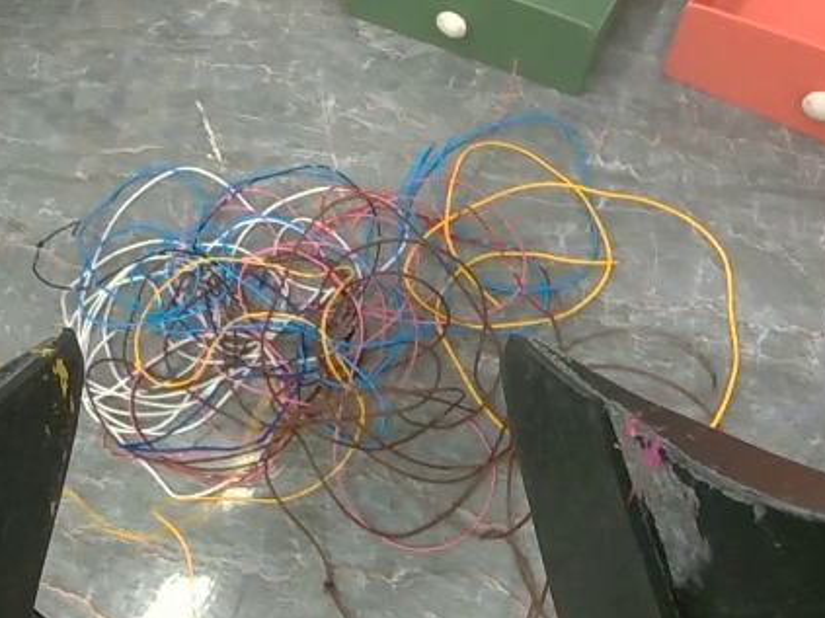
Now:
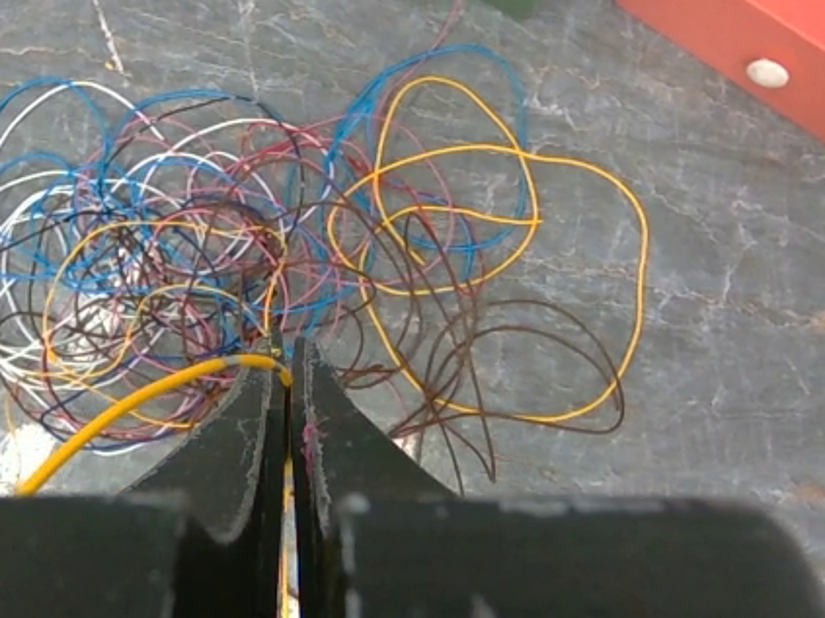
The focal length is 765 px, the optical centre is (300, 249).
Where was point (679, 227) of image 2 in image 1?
[765, 263]
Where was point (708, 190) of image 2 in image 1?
[790, 227]
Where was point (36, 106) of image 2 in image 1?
[145, 190]
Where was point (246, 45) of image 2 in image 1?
[328, 133]
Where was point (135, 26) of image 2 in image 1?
[233, 124]
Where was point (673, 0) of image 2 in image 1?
[715, 54]
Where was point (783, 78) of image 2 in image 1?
out of view
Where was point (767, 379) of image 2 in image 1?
out of view
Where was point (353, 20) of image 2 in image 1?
[423, 106]
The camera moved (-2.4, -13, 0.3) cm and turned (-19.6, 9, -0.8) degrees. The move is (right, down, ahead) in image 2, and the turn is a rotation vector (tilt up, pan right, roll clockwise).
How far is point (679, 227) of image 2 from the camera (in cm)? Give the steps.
In image 1: (765, 263)
Lens distortion: small
Corrected for the turn = (765, 263) rotated by (19.6, -9, 0.8) degrees = (633, 7)
Disparity in y = 7 - 227 = -220 px
Pixels from centre = 7 - 249 = -242 px
Depth = (focal length × move down - pixels from centre × move ahead) / disparity = (765 × (-13) - (-242) × 0.3) / (-220) = (-9945 - (-72.6)) / (-220) = -9872.4 / (-220) = 44.9 cm
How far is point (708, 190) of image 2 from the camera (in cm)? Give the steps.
In image 1: (790, 227)
Lens distortion: small
Corrected for the turn = (790, 227) rotated by (19.6, -9, 0.8) degrees = (662, -29)
Disparity in y = -29 - 190 = -219 px
Pixels from centre = -29 - 249 = -278 px
Depth = (focal length × move down - pixels from centre × move ahead) / disparity = (765 × (-13) - (-278) × 0.3) / (-219) = (-9945 - (-83.4)) / (-219) = -9861.6 / (-219) = 45.0 cm
